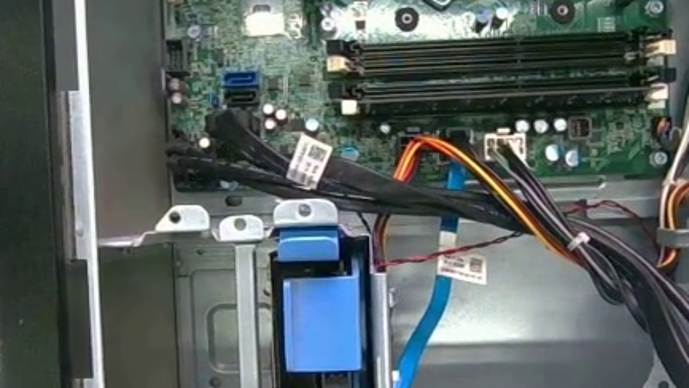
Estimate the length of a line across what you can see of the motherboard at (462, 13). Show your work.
Real span ≈ 24.3 cm
Endpoints: (167, 13), (665, 13)
Apparent span = 665 - 167 = 498 px
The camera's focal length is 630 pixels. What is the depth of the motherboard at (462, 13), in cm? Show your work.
Distance = focal length · real span / apparent span = 630 · 24.3 / 498 = 30.7 cm
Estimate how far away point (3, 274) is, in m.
0.16
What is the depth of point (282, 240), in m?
0.17
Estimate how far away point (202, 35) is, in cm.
31.5
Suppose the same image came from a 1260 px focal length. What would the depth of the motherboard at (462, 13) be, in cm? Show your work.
Distance = focal length · real span / apparent span = 1260 · 24.3 / 498 = 61.5 cm
